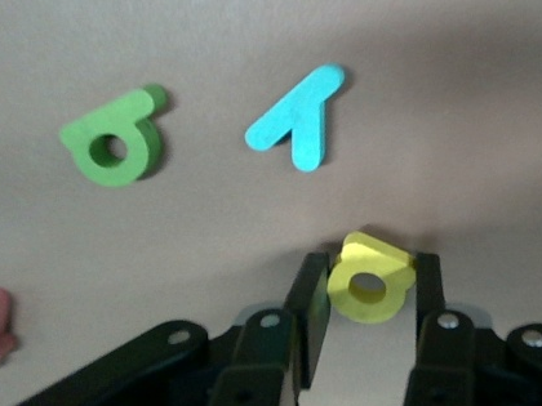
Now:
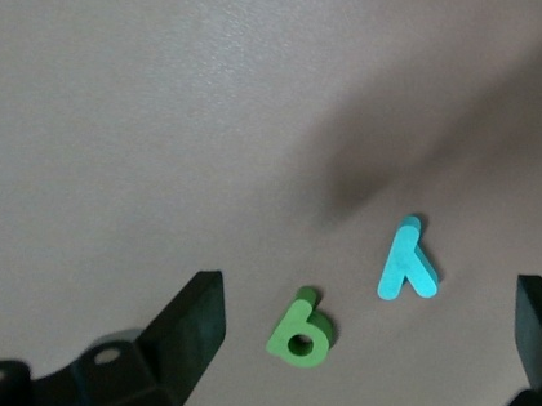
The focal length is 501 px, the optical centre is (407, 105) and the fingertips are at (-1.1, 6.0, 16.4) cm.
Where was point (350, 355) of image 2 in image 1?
[162, 197]
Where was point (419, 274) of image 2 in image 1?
[308, 137]
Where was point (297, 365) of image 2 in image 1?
[87, 175]
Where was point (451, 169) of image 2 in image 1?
[413, 40]
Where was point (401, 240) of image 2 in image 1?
[312, 84]
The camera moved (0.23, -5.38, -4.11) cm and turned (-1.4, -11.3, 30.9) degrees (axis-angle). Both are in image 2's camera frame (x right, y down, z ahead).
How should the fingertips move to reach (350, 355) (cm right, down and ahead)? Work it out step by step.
Same point in image 1: (162, 197)
Lens distortion: small
Corrected for the turn = (162, 197) rotated by (1.4, 11.3, -30.9) degrees = (343, 260)
Parallax in y = 260 - 355 = -95 px
Pixels from centre = 260 - 105 = 155 px
Depth = (focal length * move down - pixels from centre * move ahead) / parallax = (501 * (-5.38) - 155 * (-4.11)) / (-95) = (-2695.38 - (-637.05)) / (-95) = -2058.33 / (-95) = 21.7 cm
Right of the camera = (x - centre x) * depth / focal length = (350 - 407) * 21.7 / 501 = -2.5 cm
Down from the camera = (y - centre y) * depth / focal length = (355 - 105) * 21.7 / 501 = 10.8 cm
From the fingertips = (right, down, depth) - fingertips = (-2.5, 10.8, 21.7) - (-1.1, 6.0, 16.4) = (-1.4, 4.8, 5.3) cm
Would closing now pinch that exact spot? no
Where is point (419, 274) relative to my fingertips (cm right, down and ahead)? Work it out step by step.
Same point in image 1: (308, 137)
Lens distortion: small
Corrected for the turn = (308, 137) rotated by (1.4, 11.3, -30.9) degrees = (430, 145)
Parallax in y = 145 - 274 = -129 px
Pixels from centre = 145 - 105 = 40 px
Depth = (focal length * move down - pixels from centre * move ahead) / parallax = (501 * (-5.38) - 40 * (-4.11)) / (-129) = (-2695.38 - (-164.4)) / (-129) = -2530.98 / (-129) = 19.6 cm
Right of the camera = (x - centre x) * depth / focal length = (419 - 407) * 19.6 / 501 = 0.5 cm
Down from the camera = (y - centre y) * depth / focal length = (274 - 105) * 19.6 / 501 = 6.6 cm
From the fingertips = (right, down, depth) - fingertips = (0.5, 6.6, 19.6) - (-1.1, 6.0, 16.4) = (1.6, 0.6, 3.2) cm
Would closing now pinch that exact spot? no
